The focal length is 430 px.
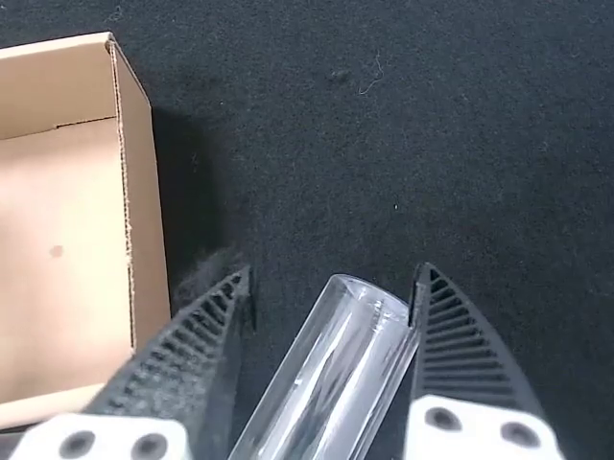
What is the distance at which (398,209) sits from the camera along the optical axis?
209 mm

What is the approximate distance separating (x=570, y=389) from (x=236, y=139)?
0.623 ft

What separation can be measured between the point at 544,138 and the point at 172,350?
0.20m

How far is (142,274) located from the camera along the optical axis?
16.8cm

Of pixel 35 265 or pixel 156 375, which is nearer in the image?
pixel 156 375

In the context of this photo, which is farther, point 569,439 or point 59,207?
point 59,207

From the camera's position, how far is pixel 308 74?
9.43 inches

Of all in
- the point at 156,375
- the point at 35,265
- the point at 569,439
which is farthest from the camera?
the point at 35,265

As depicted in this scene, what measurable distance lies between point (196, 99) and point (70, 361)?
0.14 metres

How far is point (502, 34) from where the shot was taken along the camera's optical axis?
0.785 feet

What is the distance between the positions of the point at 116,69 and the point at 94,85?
3.5 centimetres

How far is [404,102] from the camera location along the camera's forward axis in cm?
22.9

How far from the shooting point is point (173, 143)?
0.23 meters

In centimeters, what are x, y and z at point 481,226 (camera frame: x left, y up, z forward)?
(-8.4, -0.1, 20.4)

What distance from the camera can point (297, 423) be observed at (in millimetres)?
168

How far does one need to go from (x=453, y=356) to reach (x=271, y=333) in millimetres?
106

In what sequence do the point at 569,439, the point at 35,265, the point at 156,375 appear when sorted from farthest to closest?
the point at 35,265, the point at 569,439, the point at 156,375

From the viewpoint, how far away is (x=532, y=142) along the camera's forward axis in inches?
8.52

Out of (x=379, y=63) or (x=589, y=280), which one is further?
(x=379, y=63)

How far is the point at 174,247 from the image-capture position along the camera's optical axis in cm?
21.0

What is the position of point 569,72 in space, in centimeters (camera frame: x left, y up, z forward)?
(-14.0, 8.0, 22.9)

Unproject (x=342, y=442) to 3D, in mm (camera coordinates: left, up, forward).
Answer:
(-16, -83, 165)

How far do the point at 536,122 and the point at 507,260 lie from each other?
0.08m
